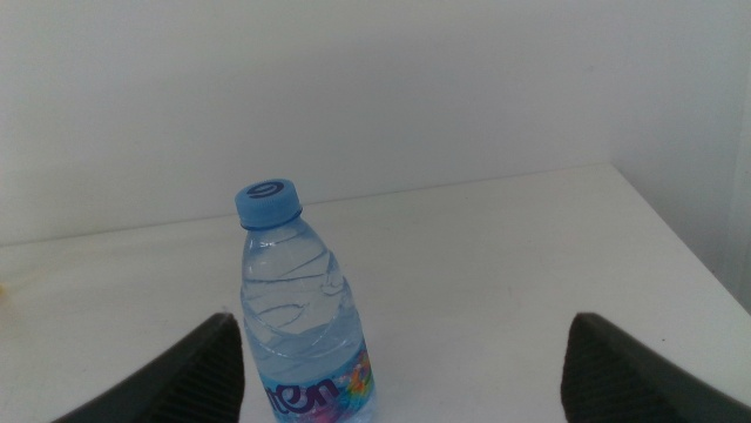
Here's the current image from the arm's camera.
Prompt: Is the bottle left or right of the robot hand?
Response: left

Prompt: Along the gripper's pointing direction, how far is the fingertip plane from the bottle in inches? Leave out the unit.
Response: 5.6

